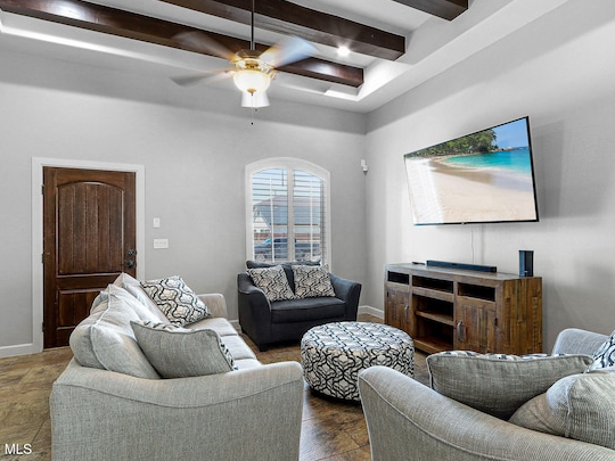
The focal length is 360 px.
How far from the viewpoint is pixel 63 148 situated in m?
4.03

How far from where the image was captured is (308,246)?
5.31 m

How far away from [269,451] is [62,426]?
2.57ft

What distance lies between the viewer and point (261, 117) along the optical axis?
498 centimetres

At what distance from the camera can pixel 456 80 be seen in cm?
400

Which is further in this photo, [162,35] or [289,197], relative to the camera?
[289,197]

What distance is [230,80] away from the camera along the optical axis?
4426 millimetres

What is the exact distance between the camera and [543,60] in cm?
312

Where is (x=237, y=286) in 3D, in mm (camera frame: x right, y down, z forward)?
(-891, 711, 4625)

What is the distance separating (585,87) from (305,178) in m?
3.37

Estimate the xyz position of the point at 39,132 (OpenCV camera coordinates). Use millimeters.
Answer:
(-2873, -1051, 3937)

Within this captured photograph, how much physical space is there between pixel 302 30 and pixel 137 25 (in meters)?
1.58

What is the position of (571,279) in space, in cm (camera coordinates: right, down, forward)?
(219, 41, 295)

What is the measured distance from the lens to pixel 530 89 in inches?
128

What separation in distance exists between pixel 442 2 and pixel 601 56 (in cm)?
133

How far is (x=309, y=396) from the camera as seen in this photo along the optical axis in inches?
108

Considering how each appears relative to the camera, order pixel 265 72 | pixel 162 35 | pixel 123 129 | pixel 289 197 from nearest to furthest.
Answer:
pixel 265 72
pixel 162 35
pixel 123 129
pixel 289 197

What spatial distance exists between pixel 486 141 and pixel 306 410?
9.09ft

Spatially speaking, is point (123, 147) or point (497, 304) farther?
point (123, 147)

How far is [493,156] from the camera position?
325cm

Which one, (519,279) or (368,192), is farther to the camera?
(368,192)

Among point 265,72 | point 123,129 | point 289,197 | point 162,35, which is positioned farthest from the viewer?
point 289,197

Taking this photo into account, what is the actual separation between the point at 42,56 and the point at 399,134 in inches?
167
